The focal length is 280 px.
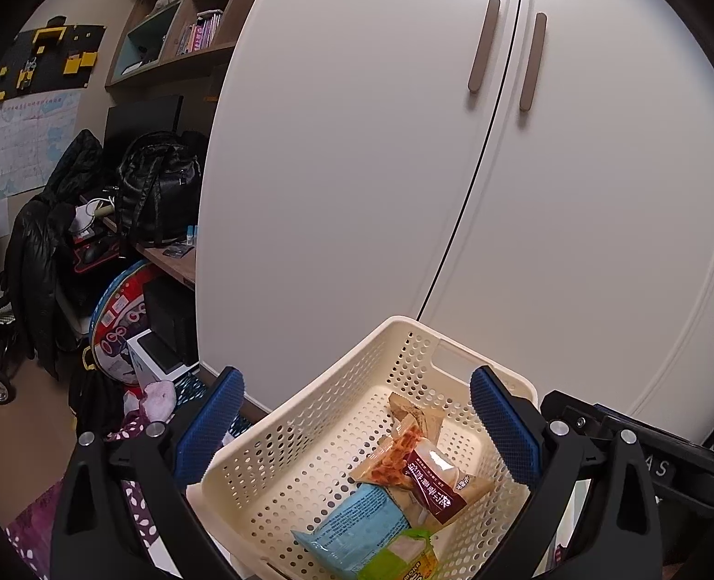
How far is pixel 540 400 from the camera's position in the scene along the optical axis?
33.0 cm

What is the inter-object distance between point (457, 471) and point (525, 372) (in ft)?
0.696

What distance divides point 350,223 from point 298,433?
0.258 meters

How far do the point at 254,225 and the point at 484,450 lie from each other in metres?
0.455

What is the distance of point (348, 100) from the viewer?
0.300 m

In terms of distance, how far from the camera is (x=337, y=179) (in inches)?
13.59

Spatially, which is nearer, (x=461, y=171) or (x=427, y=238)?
(x=461, y=171)

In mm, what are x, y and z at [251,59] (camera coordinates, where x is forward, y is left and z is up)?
(319, 168, 370)

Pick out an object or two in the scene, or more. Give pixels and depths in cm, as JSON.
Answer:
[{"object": "cream perforated basket", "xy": [321, 430], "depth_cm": 24.1}, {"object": "black bag", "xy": [159, 186], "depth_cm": 57.9}]

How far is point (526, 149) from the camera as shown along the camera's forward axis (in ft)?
0.808

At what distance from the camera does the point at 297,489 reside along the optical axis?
0.201m

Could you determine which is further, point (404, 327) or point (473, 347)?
point (473, 347)

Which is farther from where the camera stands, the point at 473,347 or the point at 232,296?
the point at 232,296

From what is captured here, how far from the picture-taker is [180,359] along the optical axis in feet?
2.106

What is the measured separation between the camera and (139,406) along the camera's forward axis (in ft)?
1.639

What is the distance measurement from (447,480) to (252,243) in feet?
1.366

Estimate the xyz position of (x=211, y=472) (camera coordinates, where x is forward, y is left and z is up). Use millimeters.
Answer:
(117, 80, -100)

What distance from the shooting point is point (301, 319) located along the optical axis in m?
0.445
